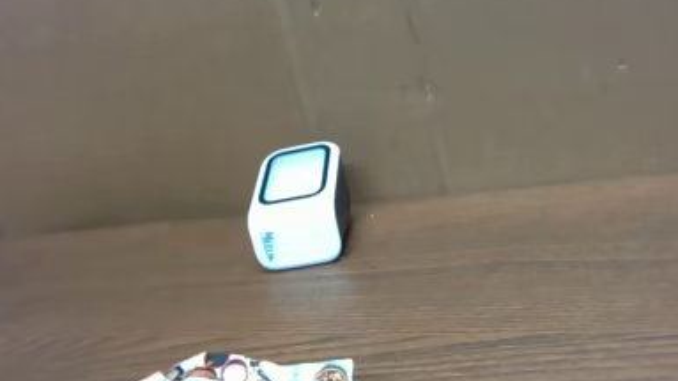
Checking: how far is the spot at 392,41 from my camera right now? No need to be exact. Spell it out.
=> twenty-three inches
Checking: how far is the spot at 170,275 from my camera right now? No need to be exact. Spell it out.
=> twenty-five inches
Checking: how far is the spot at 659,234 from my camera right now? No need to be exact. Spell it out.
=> eighteen inches
